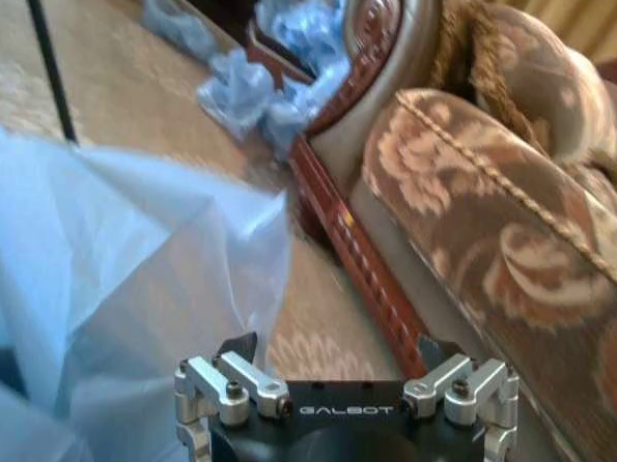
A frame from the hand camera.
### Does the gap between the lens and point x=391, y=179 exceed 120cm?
nope

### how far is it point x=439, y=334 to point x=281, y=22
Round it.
about 116cm

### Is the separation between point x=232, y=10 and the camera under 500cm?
yep

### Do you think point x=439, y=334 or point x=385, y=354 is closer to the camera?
point x=439, y=334

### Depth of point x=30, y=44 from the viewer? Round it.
about 84cm

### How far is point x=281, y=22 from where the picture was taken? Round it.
about 140cm

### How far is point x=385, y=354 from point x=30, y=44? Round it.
about 104cm

